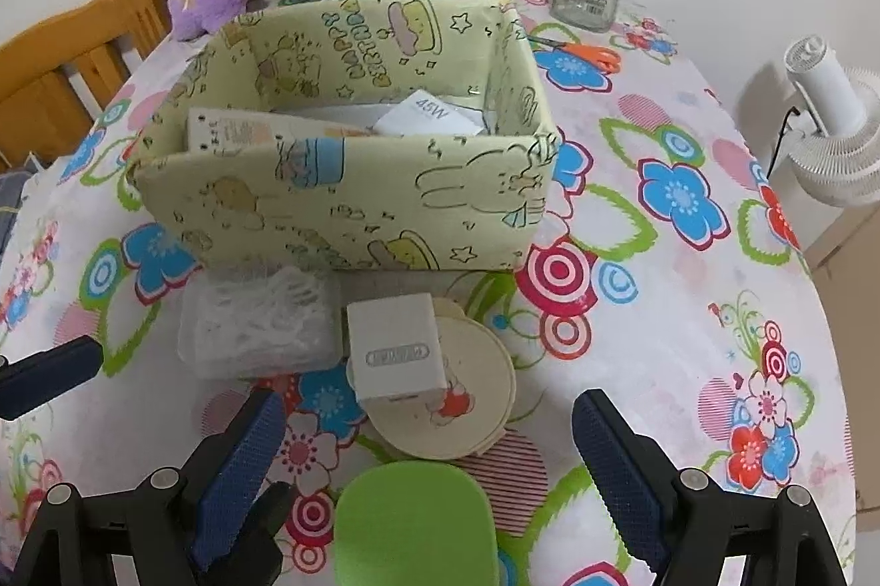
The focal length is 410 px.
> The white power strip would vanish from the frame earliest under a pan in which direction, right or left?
right
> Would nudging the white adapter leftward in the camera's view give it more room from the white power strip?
no
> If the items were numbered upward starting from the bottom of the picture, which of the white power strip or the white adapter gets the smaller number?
the white adapter
